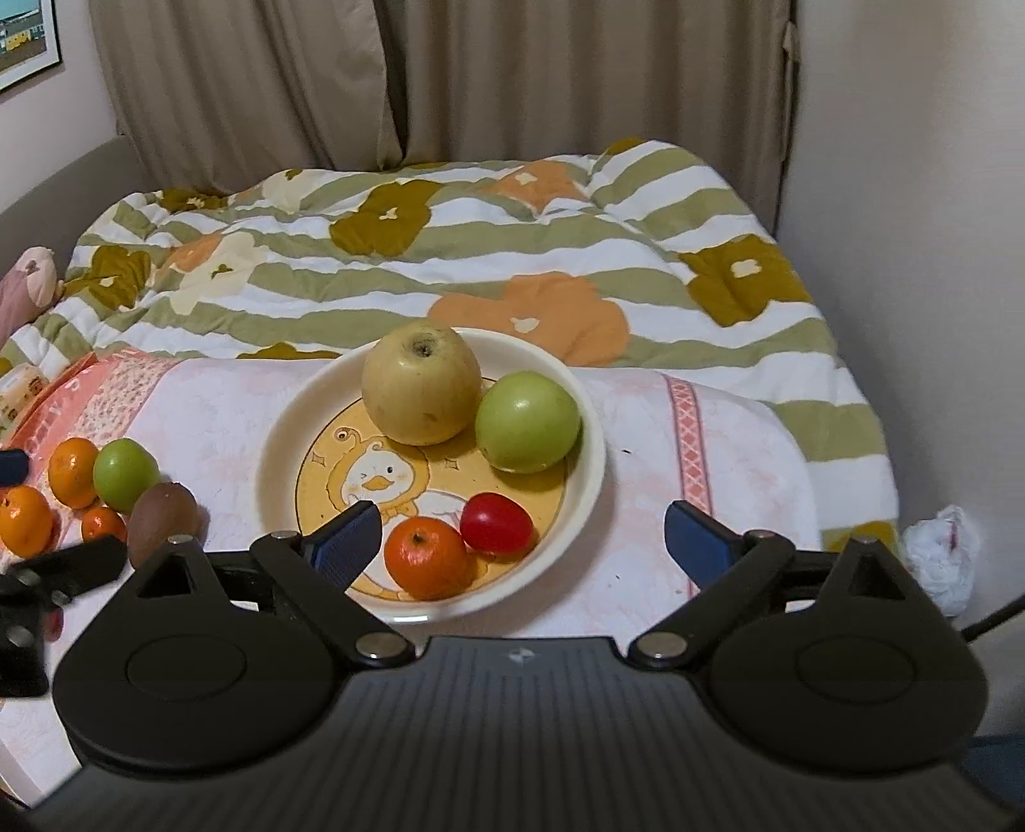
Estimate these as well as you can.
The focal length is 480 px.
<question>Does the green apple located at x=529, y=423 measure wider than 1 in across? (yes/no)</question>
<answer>Yes.</answer>
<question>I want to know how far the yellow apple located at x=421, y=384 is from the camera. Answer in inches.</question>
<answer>The depth is 10 in.</answer>
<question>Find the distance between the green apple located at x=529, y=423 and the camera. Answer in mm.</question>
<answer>The depth is 237 mm.</answer>
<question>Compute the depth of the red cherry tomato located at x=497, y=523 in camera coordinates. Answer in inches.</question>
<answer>9 in.</answer>
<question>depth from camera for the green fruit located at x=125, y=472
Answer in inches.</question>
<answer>About 9 in from the camera.</answer>
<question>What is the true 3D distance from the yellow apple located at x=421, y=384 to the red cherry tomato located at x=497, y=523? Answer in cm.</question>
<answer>It's about 8 cm.</answer>
